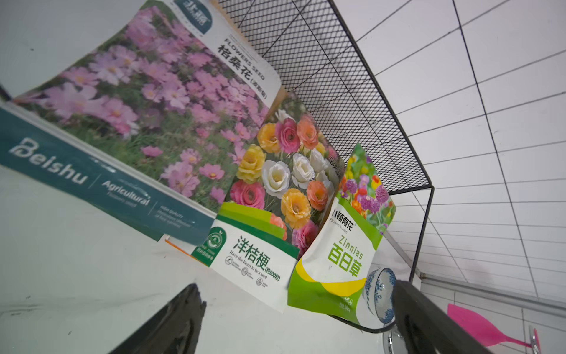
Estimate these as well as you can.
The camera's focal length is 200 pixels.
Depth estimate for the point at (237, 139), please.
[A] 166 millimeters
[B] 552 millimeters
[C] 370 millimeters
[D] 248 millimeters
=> A
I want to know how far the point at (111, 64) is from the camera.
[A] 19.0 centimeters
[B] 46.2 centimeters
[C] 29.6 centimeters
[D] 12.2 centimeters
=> D
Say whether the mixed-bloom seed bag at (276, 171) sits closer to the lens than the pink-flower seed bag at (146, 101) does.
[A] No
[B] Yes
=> A
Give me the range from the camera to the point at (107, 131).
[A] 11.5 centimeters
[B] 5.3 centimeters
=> A
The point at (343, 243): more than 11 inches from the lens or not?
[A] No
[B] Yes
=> A
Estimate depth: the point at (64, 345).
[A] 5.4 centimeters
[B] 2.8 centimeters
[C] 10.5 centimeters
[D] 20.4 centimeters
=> D
